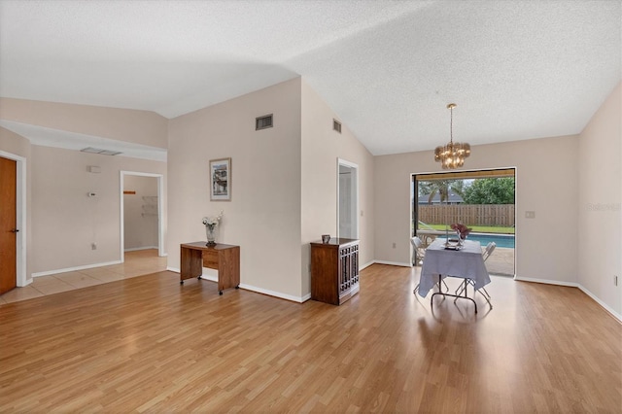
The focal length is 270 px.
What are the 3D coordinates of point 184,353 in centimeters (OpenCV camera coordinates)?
(-116, 133, 245)

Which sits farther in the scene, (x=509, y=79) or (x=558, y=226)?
(x=558, y=226)

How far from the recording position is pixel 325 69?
3.52 meters

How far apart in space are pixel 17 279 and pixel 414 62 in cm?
686

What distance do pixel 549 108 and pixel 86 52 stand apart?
19.5 feet

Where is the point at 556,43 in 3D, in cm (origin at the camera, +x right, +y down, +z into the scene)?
(250, -167, 273)

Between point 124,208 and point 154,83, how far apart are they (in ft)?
18.3

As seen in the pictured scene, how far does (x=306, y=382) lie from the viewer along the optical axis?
2047 millimetres

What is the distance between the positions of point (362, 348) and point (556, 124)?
4720mm

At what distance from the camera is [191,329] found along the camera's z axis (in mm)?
2902

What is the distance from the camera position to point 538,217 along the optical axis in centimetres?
474

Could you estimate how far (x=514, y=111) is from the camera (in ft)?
13.3

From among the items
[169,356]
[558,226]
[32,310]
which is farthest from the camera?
[558,226]

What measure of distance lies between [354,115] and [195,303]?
12.7ft

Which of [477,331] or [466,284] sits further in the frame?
[466,284]

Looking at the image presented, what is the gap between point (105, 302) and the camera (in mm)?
3691

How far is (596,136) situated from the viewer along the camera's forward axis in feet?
12.6

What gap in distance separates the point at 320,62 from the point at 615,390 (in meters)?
4.06

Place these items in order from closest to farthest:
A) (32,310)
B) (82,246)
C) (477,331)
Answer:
(477,331), (32,310), (82,246)

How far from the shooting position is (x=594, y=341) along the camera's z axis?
2.66 metres

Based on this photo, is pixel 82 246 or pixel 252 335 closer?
pixel 252 335

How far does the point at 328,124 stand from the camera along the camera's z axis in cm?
444

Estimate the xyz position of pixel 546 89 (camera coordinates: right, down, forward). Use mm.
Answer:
(3083, -1532, 3506)
